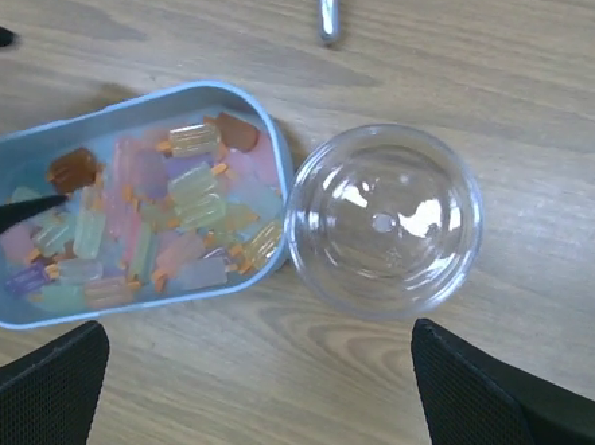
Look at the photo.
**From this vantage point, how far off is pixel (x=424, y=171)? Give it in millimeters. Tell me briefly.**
Pixel (x=424, y=171) is at a depth of 276 millimeters.

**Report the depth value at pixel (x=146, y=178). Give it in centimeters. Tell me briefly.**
Along the camera's viewing axis, pixel (x=146, y=178) is 29.7 centimeters out.

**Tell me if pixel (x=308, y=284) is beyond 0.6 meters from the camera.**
no

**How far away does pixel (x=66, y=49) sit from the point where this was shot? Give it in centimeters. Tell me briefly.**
In camera coordinates, pixel (x=66, y=49) has a depth of 31.5 centimeters.

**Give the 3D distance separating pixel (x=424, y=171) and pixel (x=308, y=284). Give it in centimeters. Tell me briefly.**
Pixel (x=308, y=284) lies at a distance from pixel (x=424, y=171) of about 8.4 centimeters.

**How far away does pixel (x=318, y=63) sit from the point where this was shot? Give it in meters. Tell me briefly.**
The estimated depth of pixel (x=318, y=63) from the camera is 0.287 meters.

